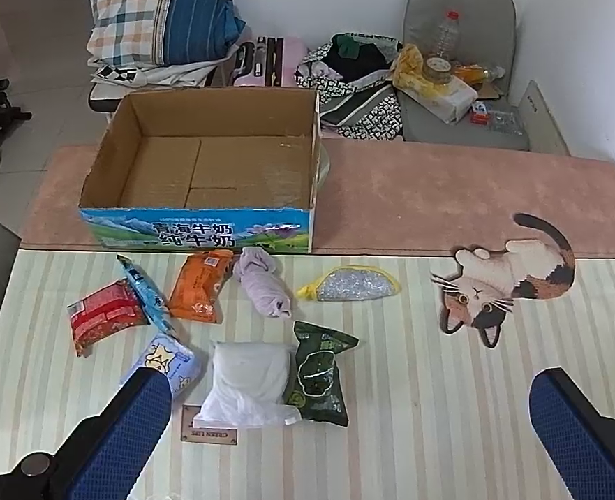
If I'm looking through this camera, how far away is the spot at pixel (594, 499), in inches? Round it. 3
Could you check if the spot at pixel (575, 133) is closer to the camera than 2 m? yes
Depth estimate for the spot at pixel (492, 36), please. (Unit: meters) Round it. 1.20
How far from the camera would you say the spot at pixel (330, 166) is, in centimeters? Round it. 73
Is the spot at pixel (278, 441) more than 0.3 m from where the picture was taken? yes
